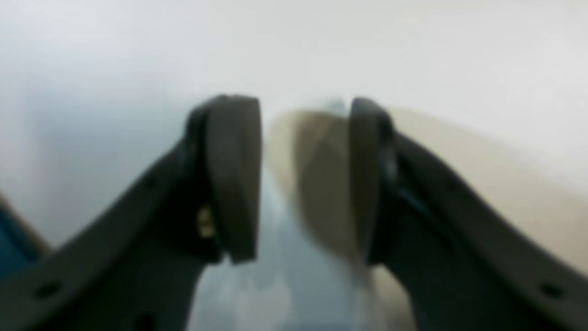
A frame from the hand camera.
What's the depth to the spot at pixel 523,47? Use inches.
About 4.1 in
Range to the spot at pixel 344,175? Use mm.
About 120 mm
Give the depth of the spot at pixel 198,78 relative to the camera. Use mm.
About 122 mm
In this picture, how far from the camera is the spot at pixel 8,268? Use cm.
About 14.4 cm
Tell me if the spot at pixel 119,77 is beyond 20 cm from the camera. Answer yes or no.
No
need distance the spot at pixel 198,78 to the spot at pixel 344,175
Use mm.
About 54 mm
